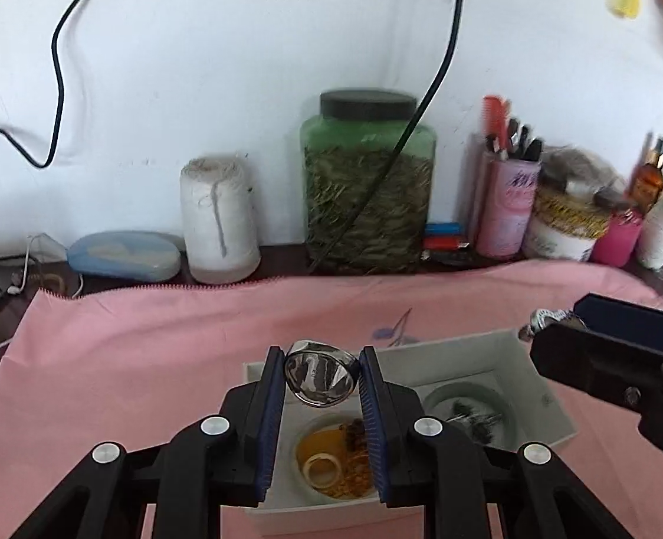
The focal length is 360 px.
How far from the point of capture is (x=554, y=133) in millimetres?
358

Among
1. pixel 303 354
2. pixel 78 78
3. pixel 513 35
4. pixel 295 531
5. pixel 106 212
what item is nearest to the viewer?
pixel 303 354

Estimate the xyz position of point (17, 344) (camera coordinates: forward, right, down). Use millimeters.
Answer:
(227, -277, 68)

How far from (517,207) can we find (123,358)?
39.9cm

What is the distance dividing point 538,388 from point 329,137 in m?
0.246

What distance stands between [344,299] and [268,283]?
6.2cm

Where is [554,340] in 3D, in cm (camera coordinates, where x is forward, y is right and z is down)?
(9.6, 6.9, 2.2)

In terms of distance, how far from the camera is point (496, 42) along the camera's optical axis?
0.978 feet

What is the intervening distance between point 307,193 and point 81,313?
238mm

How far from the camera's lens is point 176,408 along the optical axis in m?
0.227

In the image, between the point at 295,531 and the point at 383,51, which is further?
the point at 383,51

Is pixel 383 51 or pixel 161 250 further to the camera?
pixel 161 250

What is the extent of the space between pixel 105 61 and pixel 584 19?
0.535 metres

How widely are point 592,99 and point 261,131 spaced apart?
409 mm

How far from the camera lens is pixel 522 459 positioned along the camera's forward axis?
0.065 meters

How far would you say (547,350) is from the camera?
9.8 centimetres

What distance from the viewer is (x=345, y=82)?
31.8cm

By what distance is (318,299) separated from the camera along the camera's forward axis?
28.4cm

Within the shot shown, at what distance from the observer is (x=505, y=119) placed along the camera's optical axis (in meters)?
0.337

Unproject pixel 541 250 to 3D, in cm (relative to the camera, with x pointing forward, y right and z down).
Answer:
(36.8, 24.1, -2.1)

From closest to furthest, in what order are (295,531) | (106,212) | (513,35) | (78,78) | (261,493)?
1. (261,493)
2. (295,531)
3. (78,78)
4. (513,35)
5. (106,212)

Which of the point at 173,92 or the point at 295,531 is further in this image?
the point at 173,92

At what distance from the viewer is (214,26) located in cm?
27.0
